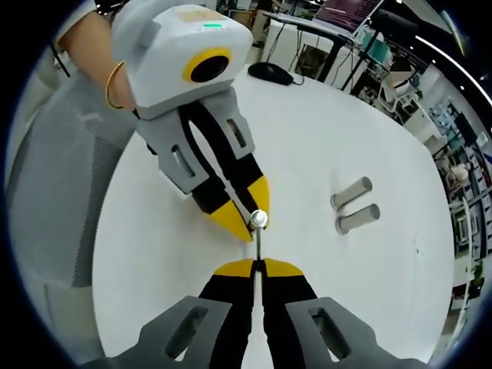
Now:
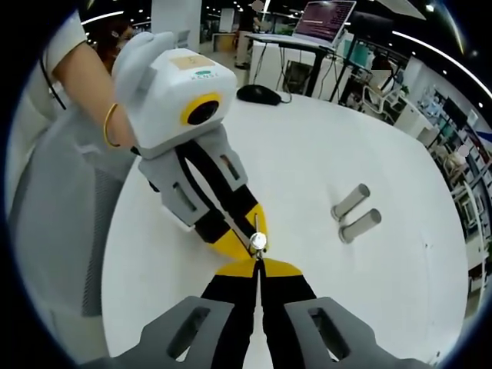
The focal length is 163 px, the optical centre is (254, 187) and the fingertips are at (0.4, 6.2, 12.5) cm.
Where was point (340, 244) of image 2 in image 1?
[336, 234]
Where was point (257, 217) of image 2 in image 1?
[260, 193]
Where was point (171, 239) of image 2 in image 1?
[167, 212]
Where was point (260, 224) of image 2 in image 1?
[263, 201]
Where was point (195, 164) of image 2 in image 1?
[199, 127]
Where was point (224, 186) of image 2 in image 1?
[228, 153]
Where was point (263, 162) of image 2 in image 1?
[269, 140]
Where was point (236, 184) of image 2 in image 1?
[241, 152]
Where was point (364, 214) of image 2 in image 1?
[363, 208]
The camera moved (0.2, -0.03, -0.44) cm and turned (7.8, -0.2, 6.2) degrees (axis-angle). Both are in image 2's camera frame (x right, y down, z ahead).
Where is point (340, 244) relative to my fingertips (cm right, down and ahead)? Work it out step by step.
Match in image 1: (336, 234)
Lens distortion: too large to triangulate
Depth by eye ~ 18.4 cm
Right of the camera ~ 11.4 cm
Down from the camera ~ 7.5 cm
From the fingertips = (right, down, depth) - fingertips = (11.4, 7.5, 18.4) - (0.4, 6.2, 12.5) = (11.0, 1.3, 5.9) cm
Is that point where the fingertips would close? no
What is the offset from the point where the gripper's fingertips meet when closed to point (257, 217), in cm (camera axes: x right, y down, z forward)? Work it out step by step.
Match in image 1: (260, 193)
Lens distortion: small
Without the rotation = (260, 193) rotated by (-7.8, 0.2, -6.2) degrees = (262, 215)
Parallax in x = 262 - 257 = 5 px, too small to triangulate
Depth by eye ~ 14.6 cm
Right of the camera = (x - centre x) * depth / focal length = (257 - 254) * 14.6 / 163 = 0.3 cm
Down from the camera = (y - centre y) * depth / focal length = (217 - 187) * 14.6 / 163 = 2.7 cm
From the fingertips = (right, down, depth) - fingertips = (0.3, 2.7, 14.6) - (0.4, 6.2, 12.5) = (-0.1, -3.5, 2.1) cm
Is that point where the fingertips would close? no
